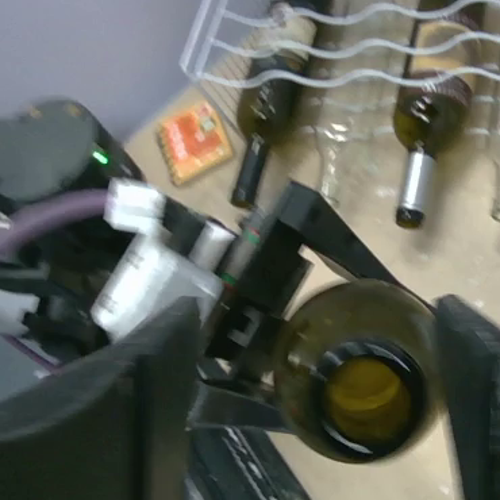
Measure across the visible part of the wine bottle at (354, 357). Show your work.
Actual span: about 6.5 cm
Opposite edges: (348, 282), (363, 461)
Span in pixels = sqrt((363 - 348)^2 + (461 - 282)^2) = 180 px
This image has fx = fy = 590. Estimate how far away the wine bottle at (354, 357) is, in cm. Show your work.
Distance = focal length * actual span / span in pixels = 590 * 6.5 / 180 = 21.3 cm
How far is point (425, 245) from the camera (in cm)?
58.3
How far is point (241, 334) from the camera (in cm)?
31.5
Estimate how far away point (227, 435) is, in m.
0.568
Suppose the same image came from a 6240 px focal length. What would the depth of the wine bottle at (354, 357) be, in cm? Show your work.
Distance = focal length * actual span / span in pixels = 6240 * 6.5 / 180 = 225.3 cm
